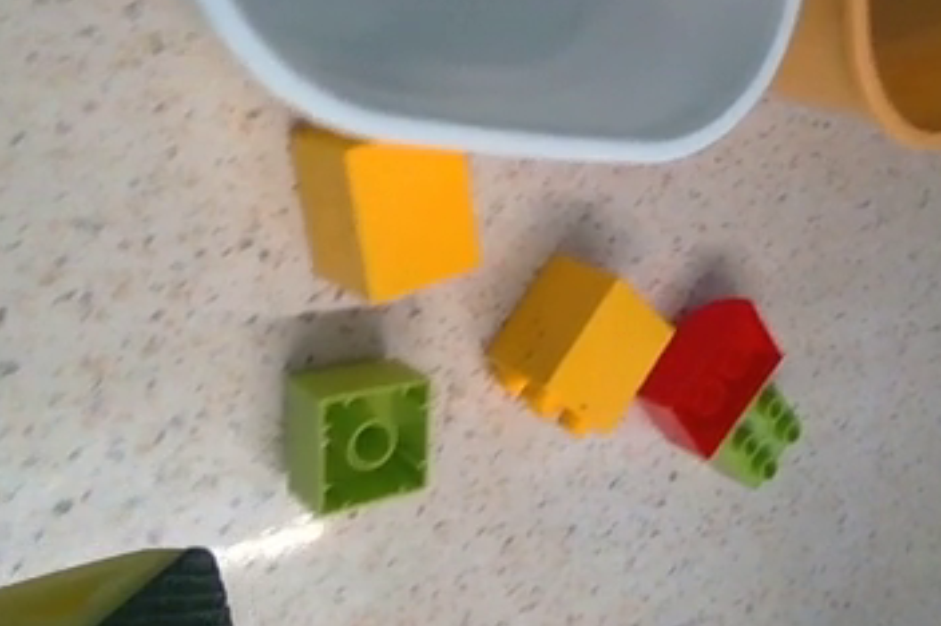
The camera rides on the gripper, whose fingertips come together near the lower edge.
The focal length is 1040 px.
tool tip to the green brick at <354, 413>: 183 mm
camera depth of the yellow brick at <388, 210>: 245 mm
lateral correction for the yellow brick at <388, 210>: left
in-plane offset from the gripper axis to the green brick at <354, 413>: left by 69 mm; down by 90 mm
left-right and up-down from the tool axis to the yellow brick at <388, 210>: left by 56 mm; down by 36 mm
